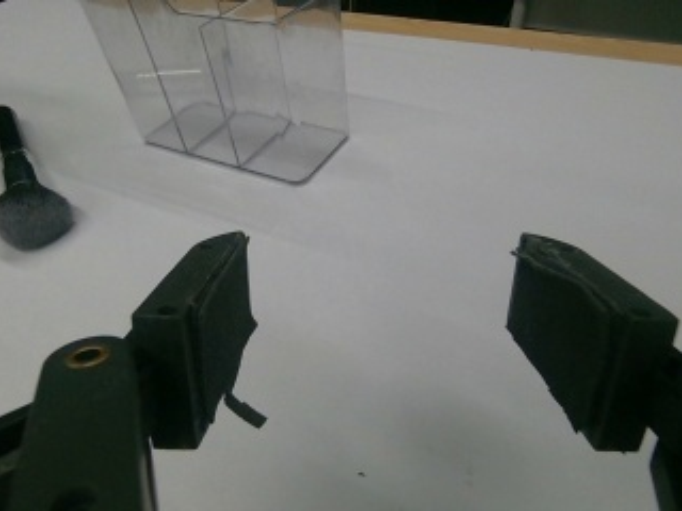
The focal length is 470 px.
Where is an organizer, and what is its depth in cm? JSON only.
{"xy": [235, 86], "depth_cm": 22.4}
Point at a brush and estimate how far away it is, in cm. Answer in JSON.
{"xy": [22, 196], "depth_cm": 23.1}
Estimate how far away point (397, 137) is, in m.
0.28
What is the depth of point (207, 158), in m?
0.28
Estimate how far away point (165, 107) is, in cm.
26.3
